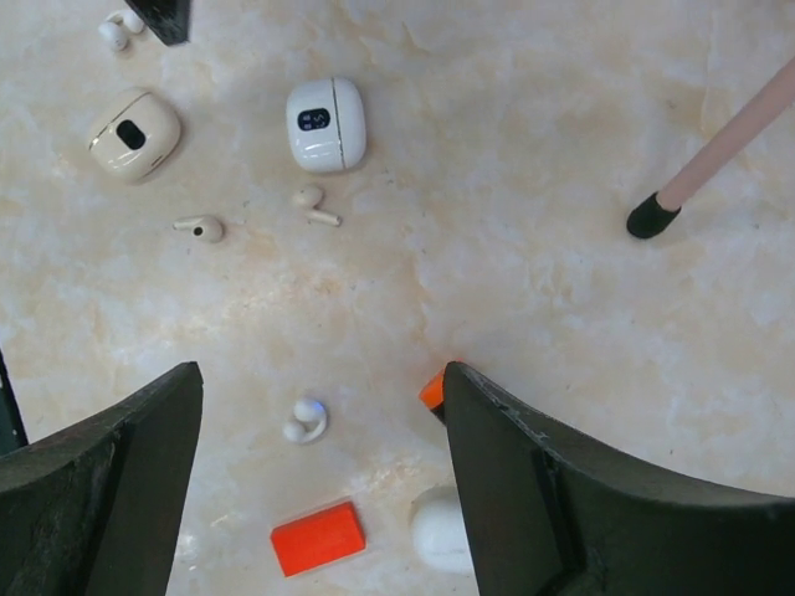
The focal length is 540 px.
**Question:** Moving forward 10 cm along where it's aimed, does the hand stay short of the small display at (x=312, y=121)?
**Answer:** Yes

**Question:** Compute the lateral displacement of the small display at (x=312, y=121) from the center of the fingertips.
**Answer:** 1.0 cm to the left

**Question:** If the end effector travels 26 cm straight along where it's pointed, does it stop short of the white earbud at (x=308, y=195)?
**Answer:** No

**Question:** Left of the end effector or right of it, where's the white earbud at (x=308, y=195)?
**Answer:** Left

